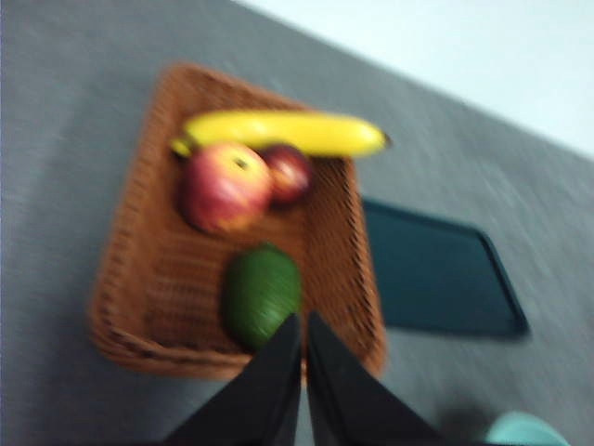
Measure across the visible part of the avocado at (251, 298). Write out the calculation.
True size ≈ 6.7 cm
Endpoints: (224, 325), (292, 260)
Size in pixels = √((292 − 224)² + (325 − 260)²) = 94 px
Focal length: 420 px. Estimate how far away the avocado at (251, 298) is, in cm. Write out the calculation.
Depth = focal length × true size ÷ size in pixels = 420 × 6.7 ÷ 94 = 29.9 cm
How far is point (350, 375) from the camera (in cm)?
8.5
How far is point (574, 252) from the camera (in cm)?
67.5
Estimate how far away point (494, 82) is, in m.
0.82
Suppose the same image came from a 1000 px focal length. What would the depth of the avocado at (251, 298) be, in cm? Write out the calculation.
Depth = focal length × true size ÷ size in pixels = 1000 × 6.7 ÷ 94 = 71.3 cm
